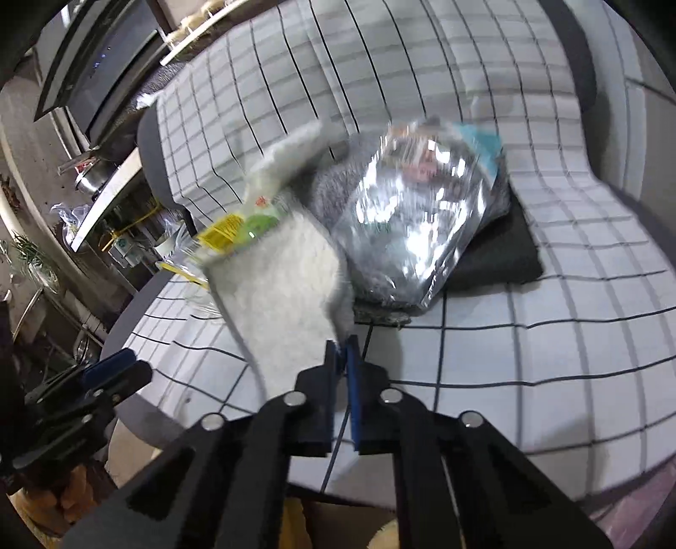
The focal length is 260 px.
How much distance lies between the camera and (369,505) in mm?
94

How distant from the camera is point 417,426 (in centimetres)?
6.4

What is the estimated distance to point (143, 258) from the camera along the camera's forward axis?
1.435 m

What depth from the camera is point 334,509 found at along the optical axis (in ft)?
0.319

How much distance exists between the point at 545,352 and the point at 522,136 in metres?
0.287

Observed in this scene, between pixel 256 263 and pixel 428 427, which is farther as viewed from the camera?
pixel 256 263

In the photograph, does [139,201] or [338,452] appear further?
[139,201]

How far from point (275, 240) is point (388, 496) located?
0.585ft

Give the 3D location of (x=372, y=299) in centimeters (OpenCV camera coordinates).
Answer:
(2.3, 0.9, 16.9)

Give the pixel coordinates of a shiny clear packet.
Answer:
[418,211]

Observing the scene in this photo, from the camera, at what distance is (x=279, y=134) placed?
0.312 meters

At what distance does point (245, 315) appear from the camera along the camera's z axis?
0.547 feet

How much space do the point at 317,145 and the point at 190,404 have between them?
9.57 inches

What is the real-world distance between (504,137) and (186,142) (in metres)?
0.491

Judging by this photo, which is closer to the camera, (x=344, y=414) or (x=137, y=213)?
(x=344, y=414)

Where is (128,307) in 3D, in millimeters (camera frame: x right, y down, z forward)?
(-425, 46, 404)

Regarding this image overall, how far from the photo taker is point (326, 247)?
0.164 meters

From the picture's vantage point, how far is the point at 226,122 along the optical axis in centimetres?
30.8
